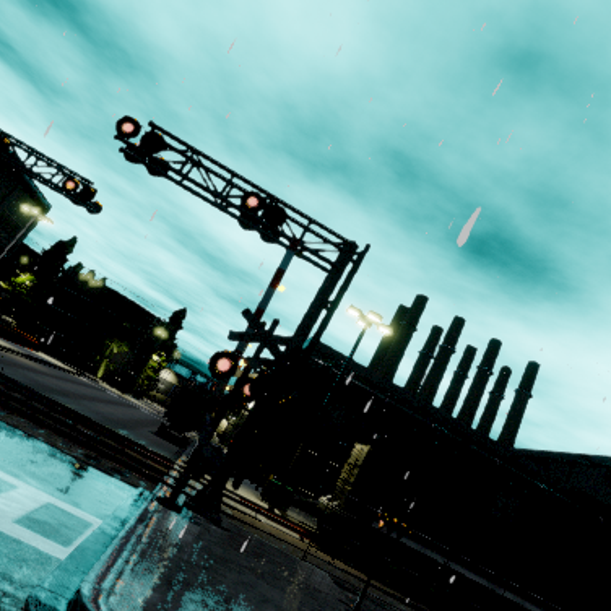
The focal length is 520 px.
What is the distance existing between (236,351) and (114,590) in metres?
7.85

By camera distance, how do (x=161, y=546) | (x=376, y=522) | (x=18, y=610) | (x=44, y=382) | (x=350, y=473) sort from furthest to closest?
(x=44, y=382) > (x=350, y=473) > (x=376, y=522) > (x=161, y=546) > (x=18, y=610)

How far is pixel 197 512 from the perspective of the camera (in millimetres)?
14182

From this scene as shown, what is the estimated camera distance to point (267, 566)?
12153mm

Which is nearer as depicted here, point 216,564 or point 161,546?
point 161,546

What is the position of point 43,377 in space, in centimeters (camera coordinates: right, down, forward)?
(-1626, 441, 3569)

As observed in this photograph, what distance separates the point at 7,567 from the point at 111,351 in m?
80.2

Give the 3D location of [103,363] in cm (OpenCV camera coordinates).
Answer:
(-2897, 813, 8155)

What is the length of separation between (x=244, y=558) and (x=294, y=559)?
11.6 ft

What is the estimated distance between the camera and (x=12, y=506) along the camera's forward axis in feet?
28.5

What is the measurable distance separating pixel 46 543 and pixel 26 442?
6.65 metres

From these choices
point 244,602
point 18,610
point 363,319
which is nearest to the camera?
point 18,610

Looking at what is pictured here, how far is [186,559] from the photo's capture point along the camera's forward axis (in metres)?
9.36

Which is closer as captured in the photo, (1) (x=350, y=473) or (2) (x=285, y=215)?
(2) (x=285, y=215)

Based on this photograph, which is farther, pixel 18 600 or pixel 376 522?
pixel 376 522

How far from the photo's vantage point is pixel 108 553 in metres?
7.64

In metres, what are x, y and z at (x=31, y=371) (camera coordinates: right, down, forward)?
(-17.14, 4.04, 36.10)

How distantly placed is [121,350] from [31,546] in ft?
261

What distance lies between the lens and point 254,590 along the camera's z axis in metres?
9.60

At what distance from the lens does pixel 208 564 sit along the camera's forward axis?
9795mm

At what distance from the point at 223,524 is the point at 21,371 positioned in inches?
893

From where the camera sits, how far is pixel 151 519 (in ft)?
36.0

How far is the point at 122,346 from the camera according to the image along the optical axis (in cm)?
8355
